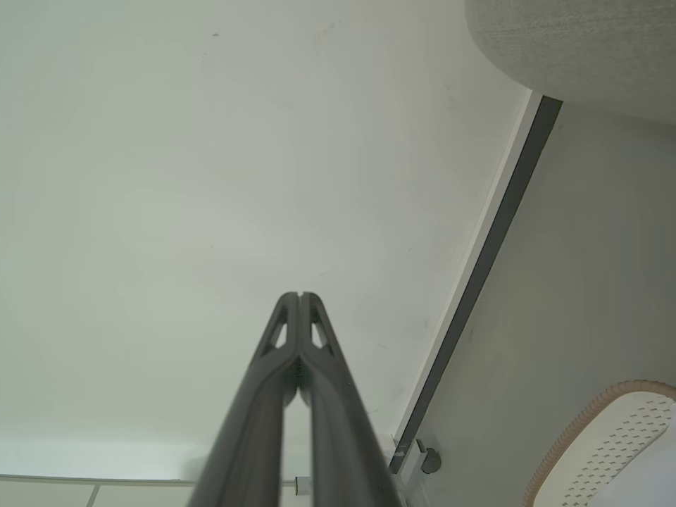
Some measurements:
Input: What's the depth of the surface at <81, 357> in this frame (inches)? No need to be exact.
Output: Around 30in.
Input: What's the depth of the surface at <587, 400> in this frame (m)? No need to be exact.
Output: The camera is 0.54m from the surface at <587, 400>.
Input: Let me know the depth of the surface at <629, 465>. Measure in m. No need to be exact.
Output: Depth: 0.42m.
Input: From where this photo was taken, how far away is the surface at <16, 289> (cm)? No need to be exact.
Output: Around 65cm.
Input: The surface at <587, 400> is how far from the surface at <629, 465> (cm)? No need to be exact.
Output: ~13cm
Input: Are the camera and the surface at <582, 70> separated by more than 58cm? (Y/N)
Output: N
